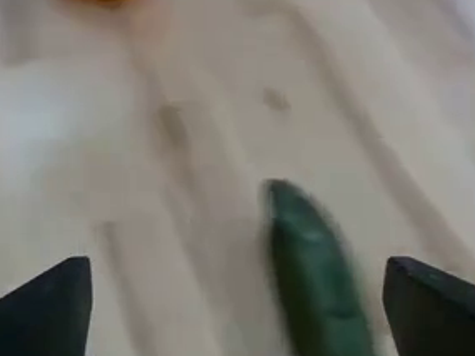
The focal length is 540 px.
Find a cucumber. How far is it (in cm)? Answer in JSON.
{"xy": [327, 323], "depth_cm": 24.2}
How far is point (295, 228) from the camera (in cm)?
26.7
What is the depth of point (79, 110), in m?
0.339
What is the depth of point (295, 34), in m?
0.363
